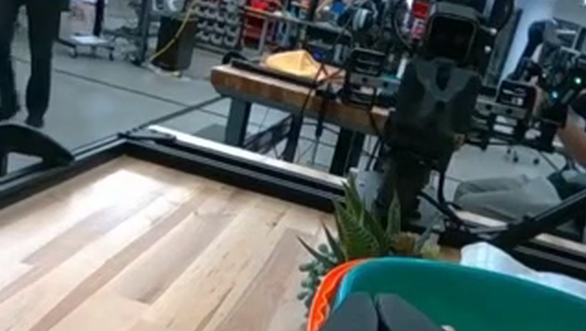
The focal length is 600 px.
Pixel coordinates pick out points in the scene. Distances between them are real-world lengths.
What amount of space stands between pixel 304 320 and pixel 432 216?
0.332 metres

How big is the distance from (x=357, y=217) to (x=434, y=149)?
0.297m

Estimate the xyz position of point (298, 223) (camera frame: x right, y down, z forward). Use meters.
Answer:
(0.007, 0.069, 0.702)

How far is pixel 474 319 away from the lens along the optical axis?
393 millimetres

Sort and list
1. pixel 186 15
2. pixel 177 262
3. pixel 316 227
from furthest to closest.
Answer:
pixel 186 15 > pixel 316 227 > pixel 177 262

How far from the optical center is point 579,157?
188.3cm

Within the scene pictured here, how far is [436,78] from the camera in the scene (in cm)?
61.8

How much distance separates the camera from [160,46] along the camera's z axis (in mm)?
5022

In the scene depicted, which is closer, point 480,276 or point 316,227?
point 480,276

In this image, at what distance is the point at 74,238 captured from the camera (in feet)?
1.765

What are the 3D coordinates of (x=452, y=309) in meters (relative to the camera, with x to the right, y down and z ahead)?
(0.109, 0.098, 0.392)

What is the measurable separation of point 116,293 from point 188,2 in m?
4.773

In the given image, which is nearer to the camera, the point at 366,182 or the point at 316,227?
the point at 316,227

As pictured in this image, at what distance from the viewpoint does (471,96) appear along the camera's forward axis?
1.991 ft

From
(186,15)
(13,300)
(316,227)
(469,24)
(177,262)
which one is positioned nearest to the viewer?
(13,300)

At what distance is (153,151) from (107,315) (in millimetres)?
399

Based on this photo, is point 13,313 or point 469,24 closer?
point 13,313

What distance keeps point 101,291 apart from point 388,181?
0.404m

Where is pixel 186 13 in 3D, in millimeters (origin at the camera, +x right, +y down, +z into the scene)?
(-828, -1181, 4858)

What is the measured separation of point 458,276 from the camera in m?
0.388

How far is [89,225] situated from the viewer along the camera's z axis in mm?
570

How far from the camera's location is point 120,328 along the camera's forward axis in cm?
42.0

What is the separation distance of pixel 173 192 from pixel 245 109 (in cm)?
115.4
